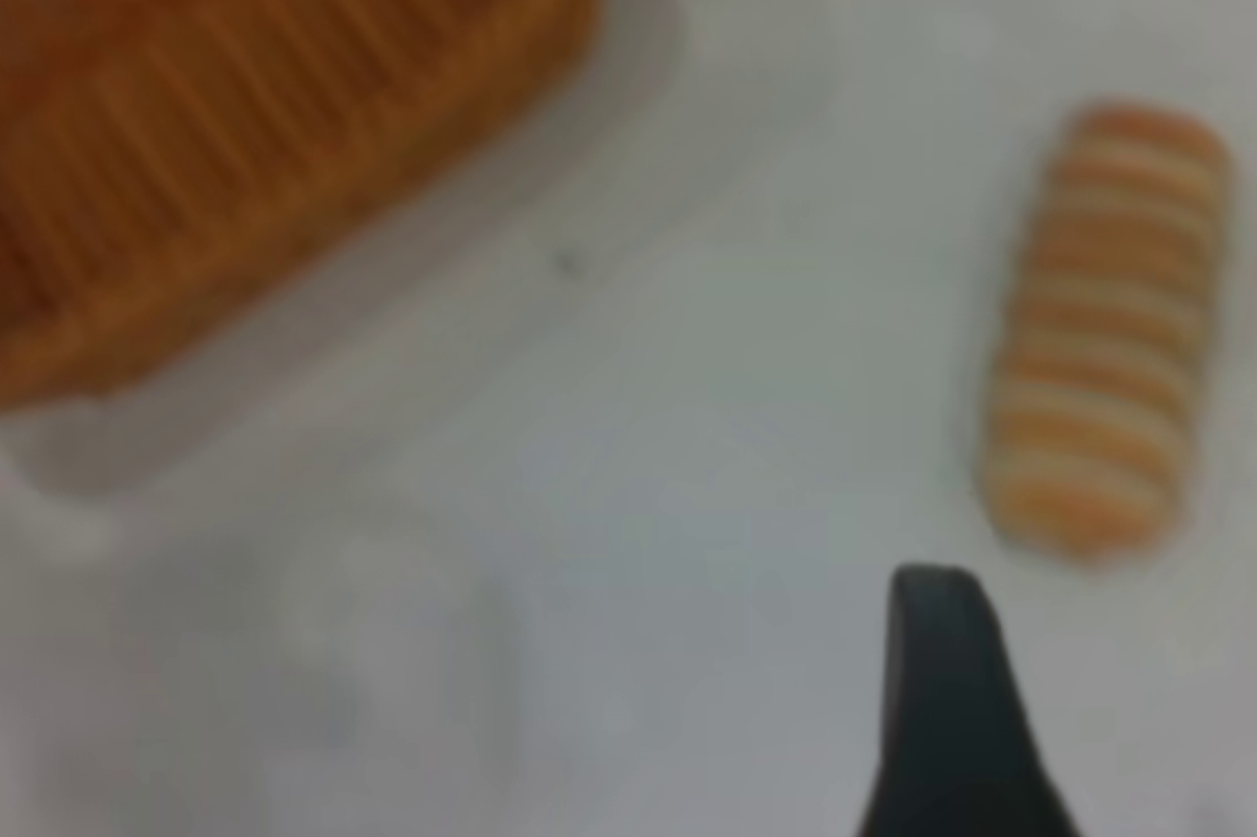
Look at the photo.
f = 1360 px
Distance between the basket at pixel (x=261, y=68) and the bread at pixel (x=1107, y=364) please 0.326 m
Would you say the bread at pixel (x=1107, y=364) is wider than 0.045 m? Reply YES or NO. YES
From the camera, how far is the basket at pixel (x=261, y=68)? 0.520 m
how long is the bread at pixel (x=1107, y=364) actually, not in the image 0.141 m
